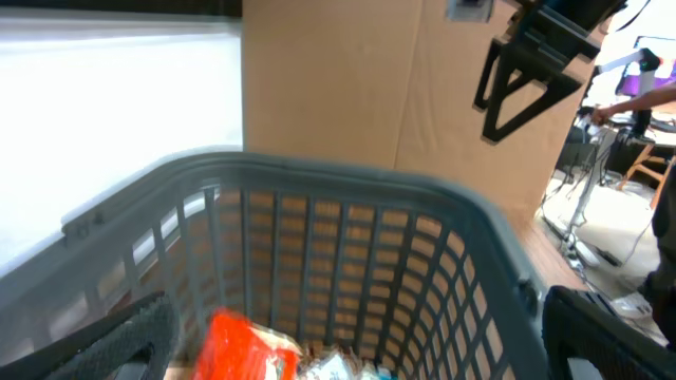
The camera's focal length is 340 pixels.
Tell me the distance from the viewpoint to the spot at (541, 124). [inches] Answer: 33.2 in from the camera.
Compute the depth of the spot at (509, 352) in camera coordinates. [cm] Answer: The depth is 20.2 cm.
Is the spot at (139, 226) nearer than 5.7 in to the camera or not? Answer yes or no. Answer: no
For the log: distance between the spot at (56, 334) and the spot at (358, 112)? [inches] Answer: 29.1 in
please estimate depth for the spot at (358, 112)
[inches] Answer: 33.4 in or so.
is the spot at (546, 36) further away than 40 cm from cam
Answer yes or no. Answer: no
